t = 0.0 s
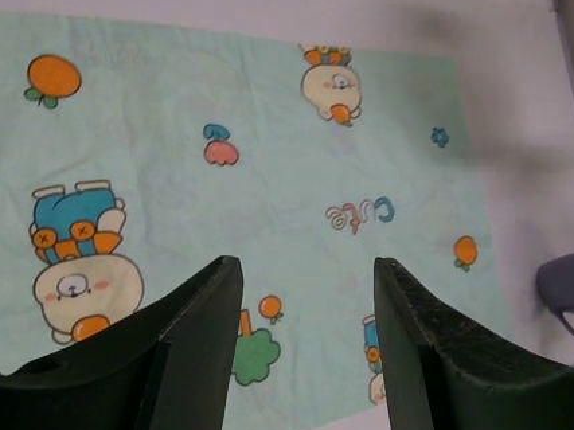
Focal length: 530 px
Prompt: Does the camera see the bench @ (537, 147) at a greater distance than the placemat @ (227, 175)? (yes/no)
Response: Yes.

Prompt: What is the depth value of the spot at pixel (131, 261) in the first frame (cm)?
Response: Approximately 40.0 cm.

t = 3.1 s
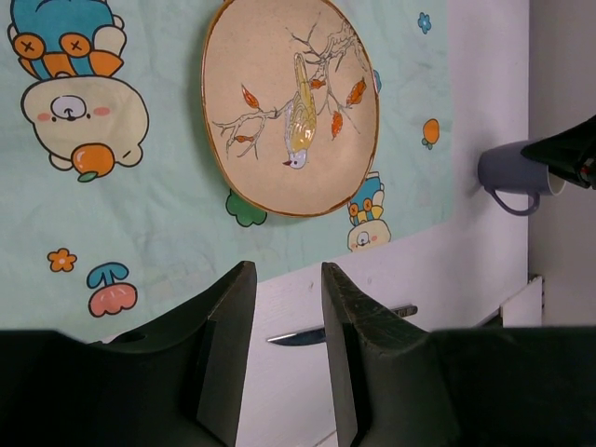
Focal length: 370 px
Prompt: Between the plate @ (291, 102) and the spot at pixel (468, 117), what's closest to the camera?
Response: The plate @ (291, 102).

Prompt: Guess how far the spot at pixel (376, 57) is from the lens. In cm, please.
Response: Approximately 40.5 cm.

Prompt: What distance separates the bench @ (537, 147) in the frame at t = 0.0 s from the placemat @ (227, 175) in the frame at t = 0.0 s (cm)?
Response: Approximately 46.8 cm.

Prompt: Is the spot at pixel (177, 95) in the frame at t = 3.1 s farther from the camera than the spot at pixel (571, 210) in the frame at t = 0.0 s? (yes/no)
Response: No.

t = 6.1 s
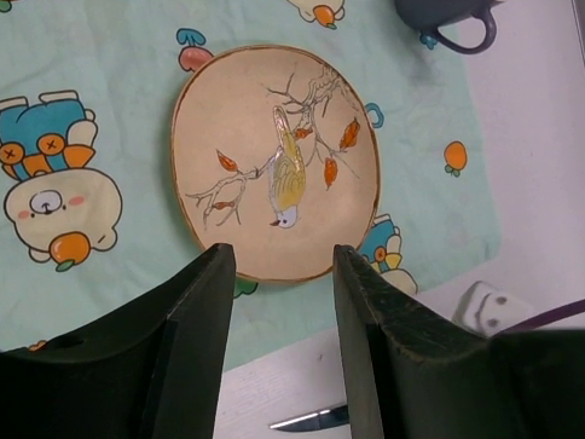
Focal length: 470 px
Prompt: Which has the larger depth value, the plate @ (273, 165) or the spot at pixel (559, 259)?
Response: The spot at pixel (559, 259).

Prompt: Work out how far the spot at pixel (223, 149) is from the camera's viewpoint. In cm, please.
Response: Approximately 37.7 cm.

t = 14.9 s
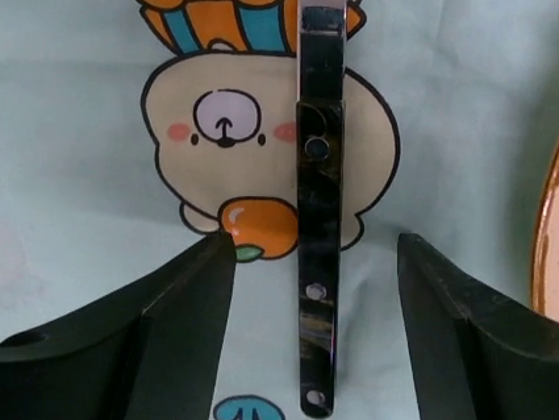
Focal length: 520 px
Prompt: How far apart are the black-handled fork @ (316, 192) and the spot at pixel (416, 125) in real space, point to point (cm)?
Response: Approximately 3.2 cm.

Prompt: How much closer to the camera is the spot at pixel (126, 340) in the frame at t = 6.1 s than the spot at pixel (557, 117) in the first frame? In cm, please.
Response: 66.4 cm.

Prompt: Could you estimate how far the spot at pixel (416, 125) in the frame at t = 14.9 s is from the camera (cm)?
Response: Approximately 13.0 cm.

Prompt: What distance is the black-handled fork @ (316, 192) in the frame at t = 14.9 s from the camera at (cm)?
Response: Approximately 14.1 cm.

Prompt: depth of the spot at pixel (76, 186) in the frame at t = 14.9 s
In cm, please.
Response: Approximately 16.6 cm.

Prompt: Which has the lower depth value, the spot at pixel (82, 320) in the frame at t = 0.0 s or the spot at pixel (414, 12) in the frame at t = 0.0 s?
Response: The spot at pixel (82, 320) in the frame at t = 0.0 s.

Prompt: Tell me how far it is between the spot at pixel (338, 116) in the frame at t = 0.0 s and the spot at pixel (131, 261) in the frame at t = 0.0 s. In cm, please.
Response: Approximately 25.0 cm.

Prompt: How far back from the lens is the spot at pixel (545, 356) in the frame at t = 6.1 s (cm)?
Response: Approximately 3.3 cm.

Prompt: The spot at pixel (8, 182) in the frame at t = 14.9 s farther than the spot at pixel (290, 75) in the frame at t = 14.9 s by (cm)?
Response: Approximately 3.9 cm.

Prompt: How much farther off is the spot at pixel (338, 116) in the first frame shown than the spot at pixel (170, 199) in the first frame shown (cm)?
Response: Approximately 10.5 cm.

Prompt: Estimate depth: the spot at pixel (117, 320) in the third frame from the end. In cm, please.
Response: Approximately 26.3 cm.

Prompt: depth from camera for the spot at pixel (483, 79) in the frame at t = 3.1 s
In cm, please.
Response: Approximately 55.8 cm.

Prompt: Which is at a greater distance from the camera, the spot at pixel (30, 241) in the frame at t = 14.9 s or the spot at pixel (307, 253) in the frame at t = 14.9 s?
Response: The spot at pixel (30, 241) in the frame at t = 14.9 s.

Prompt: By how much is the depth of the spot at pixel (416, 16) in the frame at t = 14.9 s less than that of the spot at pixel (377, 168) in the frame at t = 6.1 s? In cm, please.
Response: 31.8 cm.

